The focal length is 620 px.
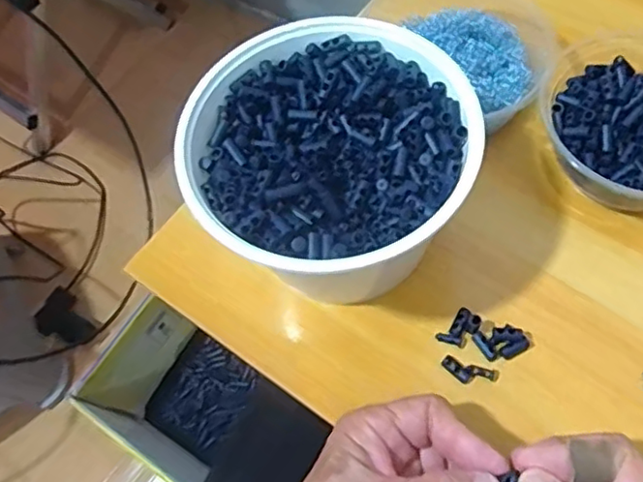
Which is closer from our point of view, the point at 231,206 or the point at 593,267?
the point at 231,206

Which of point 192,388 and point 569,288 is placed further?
point 192,388

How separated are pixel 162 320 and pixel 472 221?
1.680ft

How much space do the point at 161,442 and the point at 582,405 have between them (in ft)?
2.15

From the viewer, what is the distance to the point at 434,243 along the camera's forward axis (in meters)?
0.47

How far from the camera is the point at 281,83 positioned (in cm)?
37.9

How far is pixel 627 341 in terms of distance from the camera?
38.6cm

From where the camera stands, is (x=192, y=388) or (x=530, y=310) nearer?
(x=530, y=310)

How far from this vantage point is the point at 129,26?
125.6cm

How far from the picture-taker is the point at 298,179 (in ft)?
1.16

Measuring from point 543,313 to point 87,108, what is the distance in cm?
102.1

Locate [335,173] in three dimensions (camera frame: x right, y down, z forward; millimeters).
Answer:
(10, -41, 363)

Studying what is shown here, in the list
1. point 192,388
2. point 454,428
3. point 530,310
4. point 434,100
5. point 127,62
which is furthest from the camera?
point 127,62

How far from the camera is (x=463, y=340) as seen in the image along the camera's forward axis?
39.7 cm

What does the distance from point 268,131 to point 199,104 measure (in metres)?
0.04

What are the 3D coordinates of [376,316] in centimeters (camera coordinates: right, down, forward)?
(3.8, 4.8, 41.6)

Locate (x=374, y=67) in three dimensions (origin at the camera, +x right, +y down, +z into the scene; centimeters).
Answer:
(3.4, -10.9, 37.8)

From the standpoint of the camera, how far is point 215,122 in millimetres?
378

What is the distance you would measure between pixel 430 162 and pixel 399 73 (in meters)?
0.06

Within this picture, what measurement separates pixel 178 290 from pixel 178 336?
1.494ft

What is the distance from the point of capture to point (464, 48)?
467 millimetres

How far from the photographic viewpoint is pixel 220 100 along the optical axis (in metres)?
0.38

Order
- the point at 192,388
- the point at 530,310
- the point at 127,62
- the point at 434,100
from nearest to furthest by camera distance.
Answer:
the point at 434,100 → the point at 530,310 → the point at 192,388 → the point at 127,62
